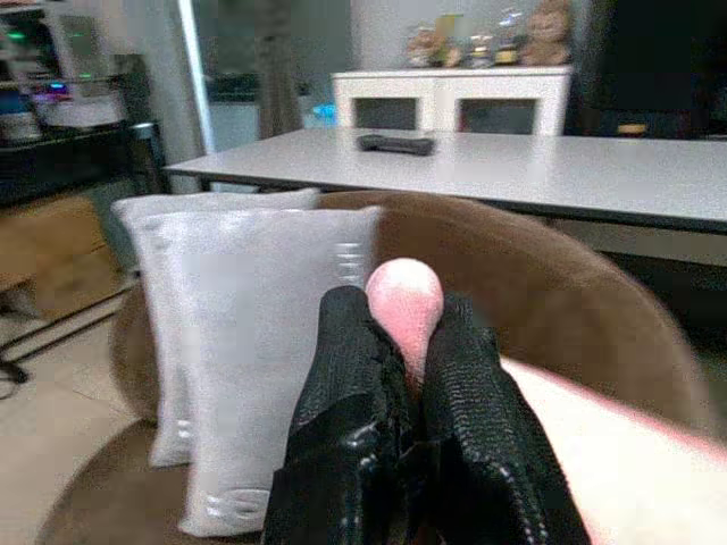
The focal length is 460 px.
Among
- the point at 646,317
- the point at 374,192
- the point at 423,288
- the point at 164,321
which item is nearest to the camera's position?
the point at 423,288

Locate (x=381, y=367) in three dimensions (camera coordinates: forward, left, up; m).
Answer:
(0.066, -0.003, -0.014)

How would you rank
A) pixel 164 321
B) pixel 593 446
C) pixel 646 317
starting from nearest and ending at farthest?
1. pixel 593 446
2. pixel 646 317
3. pixel 164 321

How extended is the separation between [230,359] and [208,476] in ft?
0.485

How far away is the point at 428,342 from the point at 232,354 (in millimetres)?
485

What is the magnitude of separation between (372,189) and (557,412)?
773 millimetres

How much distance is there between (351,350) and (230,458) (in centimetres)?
53.0

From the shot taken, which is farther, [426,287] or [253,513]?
[253,513]

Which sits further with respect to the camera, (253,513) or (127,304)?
(127,304)

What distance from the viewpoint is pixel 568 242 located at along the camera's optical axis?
0.643 meters

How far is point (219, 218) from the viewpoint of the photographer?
54.6cm

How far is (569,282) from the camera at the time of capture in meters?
0.571

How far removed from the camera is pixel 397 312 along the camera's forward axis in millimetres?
78

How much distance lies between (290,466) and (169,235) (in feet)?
1.750

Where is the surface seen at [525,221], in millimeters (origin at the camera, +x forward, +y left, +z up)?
(694, -247, 71)

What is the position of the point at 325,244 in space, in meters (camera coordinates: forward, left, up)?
(0.553, 0.044, 0.029)

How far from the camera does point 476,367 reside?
0.068 metres

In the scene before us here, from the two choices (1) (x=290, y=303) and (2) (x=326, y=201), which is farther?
(2) (x=326, y=201)

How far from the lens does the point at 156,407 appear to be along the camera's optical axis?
0.771m

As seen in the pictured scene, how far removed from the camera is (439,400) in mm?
64

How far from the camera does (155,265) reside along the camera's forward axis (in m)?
0.643

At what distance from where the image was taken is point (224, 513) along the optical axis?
548 mm

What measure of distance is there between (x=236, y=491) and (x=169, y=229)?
317mm
